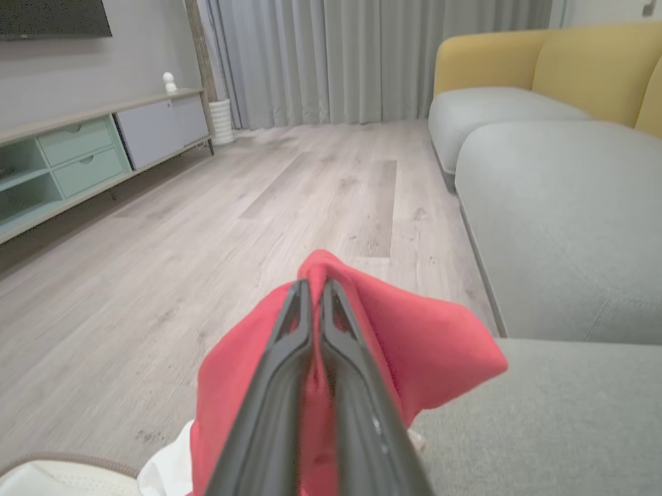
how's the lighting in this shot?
The room is bright and evenly lit, with no harsh shadows.

Estimate the camera's range to the low cabinet at (10, 172). Give it in feet. Number only.
4.6

Depth to the pale wood floor at (148, 275), please. Give it in feet. Number only.
3.9

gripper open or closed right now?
closed, pinching some fabric

what depth is the spot at (392, 111) at
Give it in feet. Number only.
11.1

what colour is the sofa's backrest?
yellow

What's the camera's distance to the spot at (58, 69) in feet? Number only.
5.8

